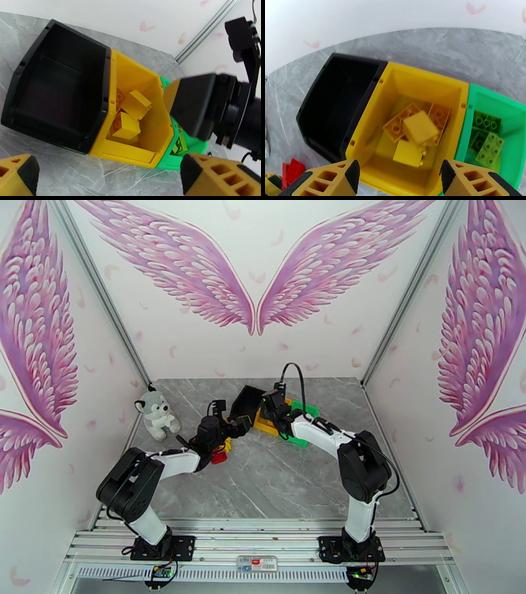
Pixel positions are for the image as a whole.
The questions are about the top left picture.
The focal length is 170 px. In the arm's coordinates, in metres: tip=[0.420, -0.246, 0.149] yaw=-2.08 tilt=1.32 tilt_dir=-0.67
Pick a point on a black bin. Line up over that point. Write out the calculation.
Black bin: at (59, 57)
Where the gripper would land: (53, 187)
Error right in the image ≈ -0.038 m (measured parallel to the ground, though from here the point appears right of the landing spot)
Error up in the image ≈ 0.222 m
Image right, in the arm's axes = (cos(yaw), sin(yaw)) = (cos(-2.08), sin(-2.08)) = (-0.487, -0.873)
Image up, in the arm's axes = (-sin(yaw), cos(yaw)) = (0.873, -0.487)
Move = error right · image right + error up · image up = -0.038 · (-0.487, -0.873) + 0.222 · (0.873, -0.487) = (0.212, -0.075) m
Target = tip + move = (0.420, -0.246) + (0.212, -0.075) = (0.632, -0.321) m
Distance to move = √(0.212² + (-0.075)²) = 0.225 m
Lined up to begin with (within 0.02 m)? 0.225 ≥ 0.02, so no
